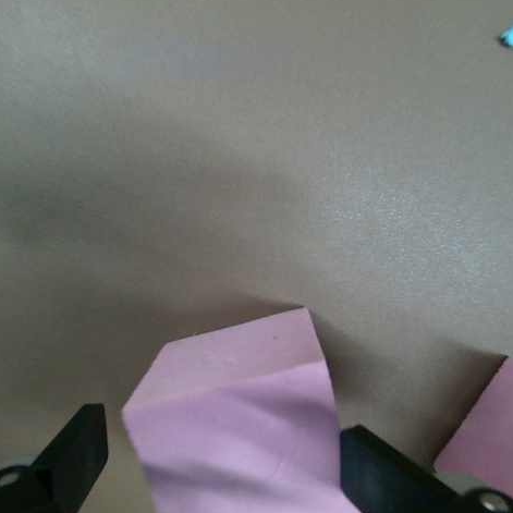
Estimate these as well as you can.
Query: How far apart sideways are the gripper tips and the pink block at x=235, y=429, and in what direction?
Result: right by 0.004 meters
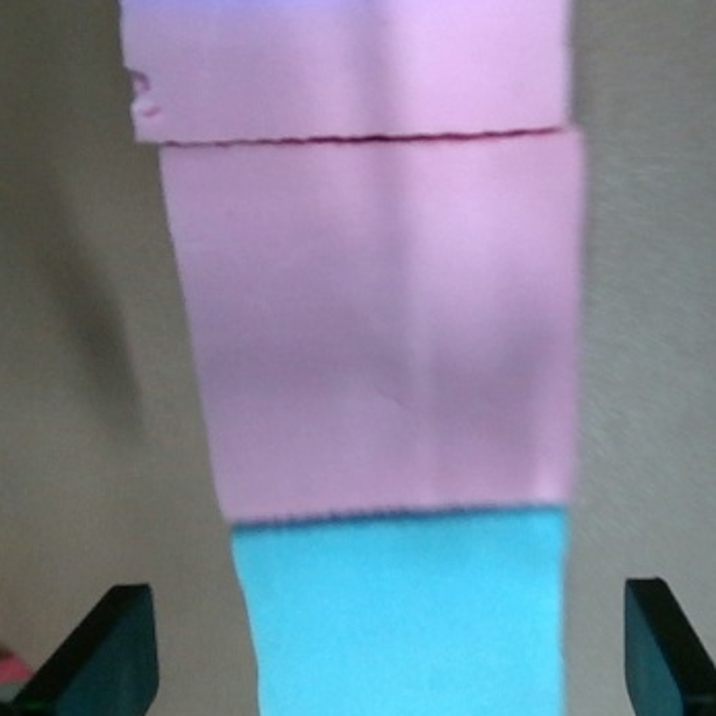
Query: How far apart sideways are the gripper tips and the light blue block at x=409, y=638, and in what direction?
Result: right by 0.004 meters
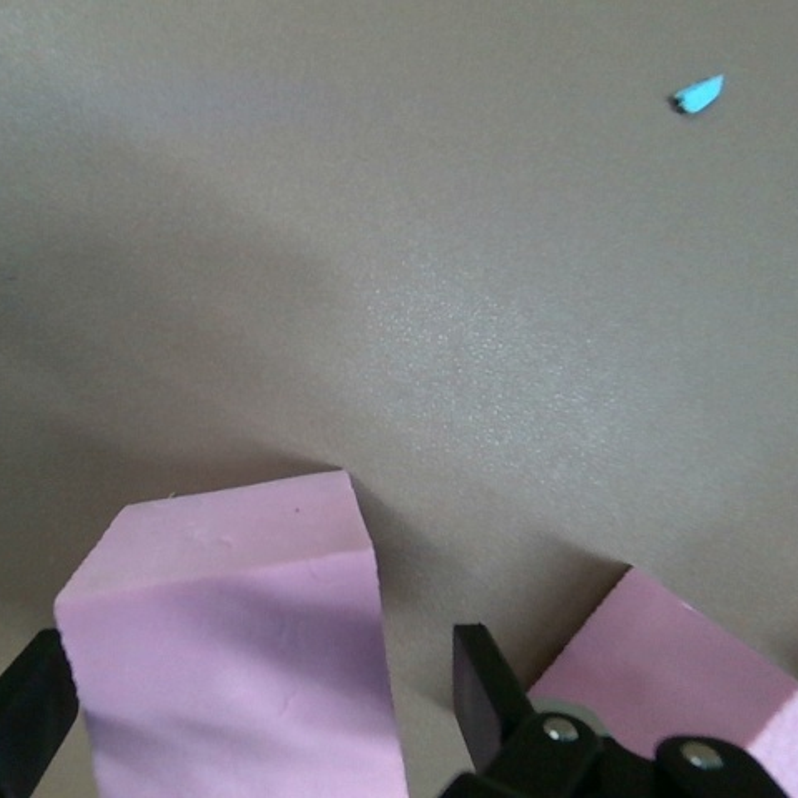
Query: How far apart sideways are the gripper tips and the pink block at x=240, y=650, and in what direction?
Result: left by 0.002 meters
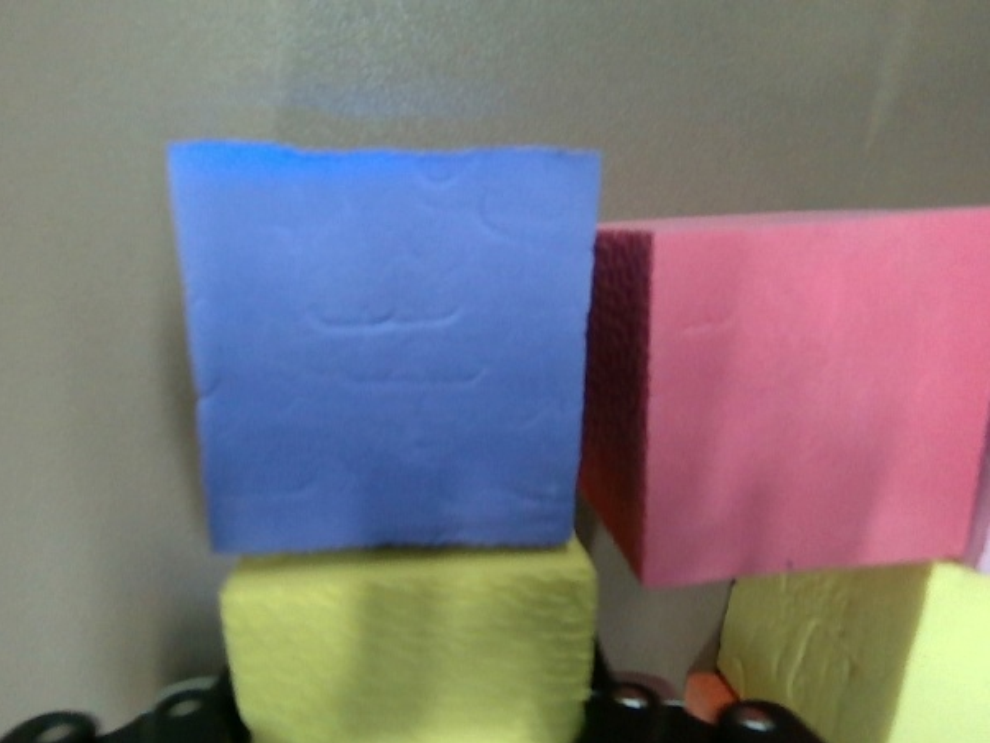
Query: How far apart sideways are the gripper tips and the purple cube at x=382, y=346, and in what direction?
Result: left by 0.002 meters
